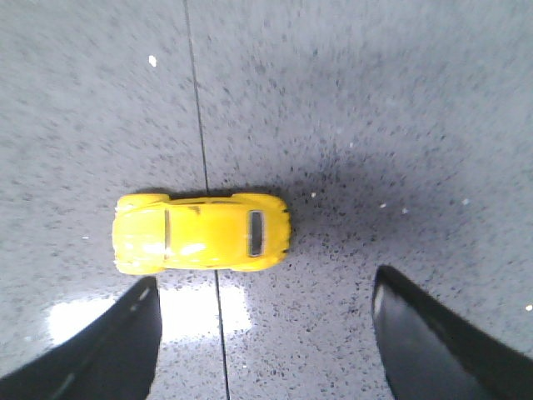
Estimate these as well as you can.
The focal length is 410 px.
Q1. Is the yellow beetle at pixel x=239, y=232 sitting left or right of the fingertips? Reply in plain English.
A1. To reach the yellow beetle at pixel x=239, y=232, the hand has to go left.

Q2. Would the gripper still be short of the yellow beetle at pixel x=239, y=232 after advancing 20 cm in the direction it points? Return a boolean.
A2. false

